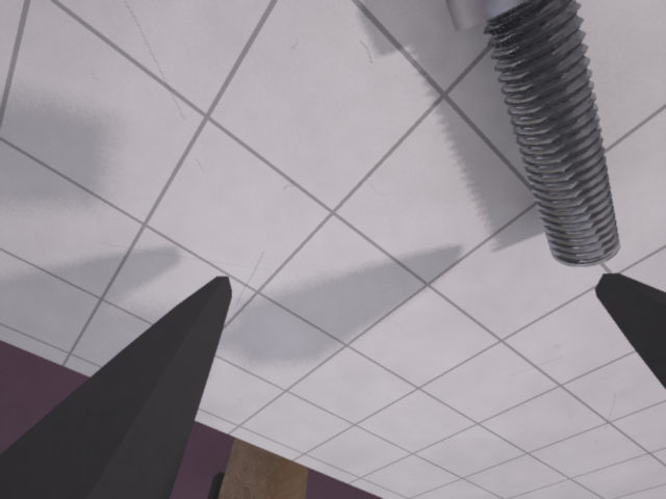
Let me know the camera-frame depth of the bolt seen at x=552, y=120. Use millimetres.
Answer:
84 mm
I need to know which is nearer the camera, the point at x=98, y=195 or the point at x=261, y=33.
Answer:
the point at x=261, y=33
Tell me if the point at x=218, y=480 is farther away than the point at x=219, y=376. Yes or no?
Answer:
yes
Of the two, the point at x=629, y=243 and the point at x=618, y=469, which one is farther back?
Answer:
the point at x=618, y=469
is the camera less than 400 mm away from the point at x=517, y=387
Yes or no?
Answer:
yes
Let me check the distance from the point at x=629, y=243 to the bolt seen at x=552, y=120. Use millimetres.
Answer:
83 mm
